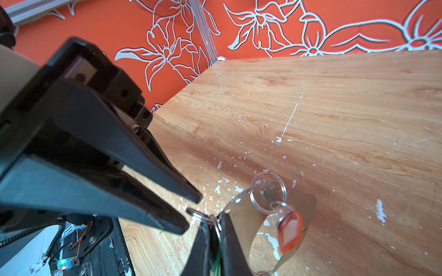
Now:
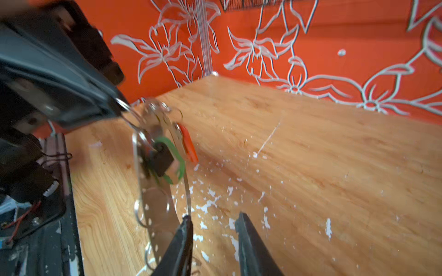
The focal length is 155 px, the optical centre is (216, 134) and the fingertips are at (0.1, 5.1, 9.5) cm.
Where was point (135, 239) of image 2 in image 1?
[175, 247]
